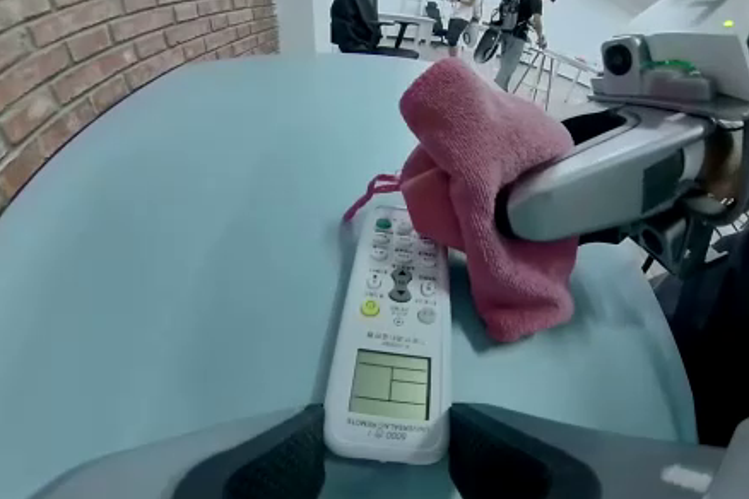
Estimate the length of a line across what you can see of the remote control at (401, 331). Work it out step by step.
Actual size ≈ 5.3 cm
Edge pixels: (339, 326), (450, 335)
Apparent size = √((450 − 339)² + (335 − 326)²) = 111 px
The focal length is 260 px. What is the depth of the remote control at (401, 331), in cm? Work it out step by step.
Depth = focal length × actual size ÷ apparent size = 260 × 5.3 ÷ 111 = 12.4 cm
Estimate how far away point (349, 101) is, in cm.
29.1
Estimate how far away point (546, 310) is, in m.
0.111
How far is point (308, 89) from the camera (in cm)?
31.2
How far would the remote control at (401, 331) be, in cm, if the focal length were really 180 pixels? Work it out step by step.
Depth = focal length × actual size ÷ apparent size = 180 × 5.3 ÷ 111 = 8.6 cm
